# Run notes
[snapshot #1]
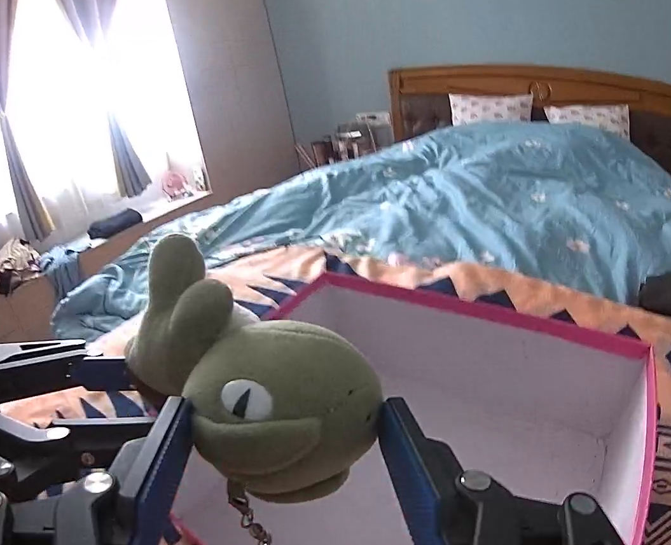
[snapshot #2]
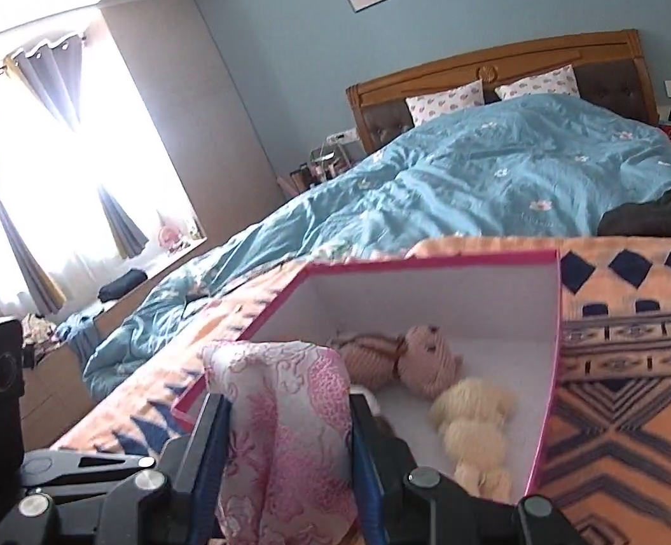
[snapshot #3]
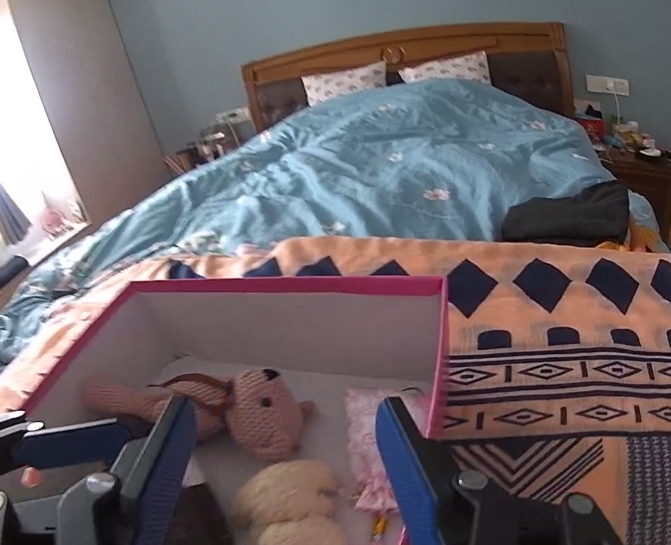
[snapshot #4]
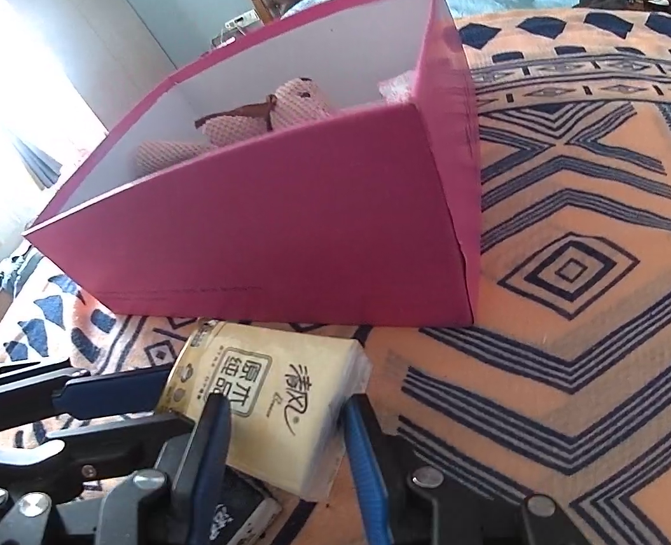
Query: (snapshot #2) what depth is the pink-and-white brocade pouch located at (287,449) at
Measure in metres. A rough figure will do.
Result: 0.1 m
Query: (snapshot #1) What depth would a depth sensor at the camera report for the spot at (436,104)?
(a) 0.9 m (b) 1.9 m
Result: (b) 1.9 m
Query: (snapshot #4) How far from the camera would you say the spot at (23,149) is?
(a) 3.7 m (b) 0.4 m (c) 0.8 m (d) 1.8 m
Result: (d) 1.8 m
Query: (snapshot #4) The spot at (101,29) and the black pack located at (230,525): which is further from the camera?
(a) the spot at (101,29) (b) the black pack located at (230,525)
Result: (a) the spot at (101,29)
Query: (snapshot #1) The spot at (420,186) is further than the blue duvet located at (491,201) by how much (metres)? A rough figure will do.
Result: 0.2 m
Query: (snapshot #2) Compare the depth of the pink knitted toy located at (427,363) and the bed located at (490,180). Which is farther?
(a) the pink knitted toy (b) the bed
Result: (b) the bed
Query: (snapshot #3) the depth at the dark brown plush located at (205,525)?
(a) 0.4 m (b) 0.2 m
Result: (b) 0.2 m
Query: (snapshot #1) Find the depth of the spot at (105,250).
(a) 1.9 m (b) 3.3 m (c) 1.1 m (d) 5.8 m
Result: (a) 1.9 m
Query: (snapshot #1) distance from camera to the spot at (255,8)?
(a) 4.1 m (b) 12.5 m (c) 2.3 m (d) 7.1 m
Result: (c) 2.3 m
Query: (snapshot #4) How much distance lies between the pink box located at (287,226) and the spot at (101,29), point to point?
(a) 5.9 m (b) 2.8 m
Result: (b) 2.8 m
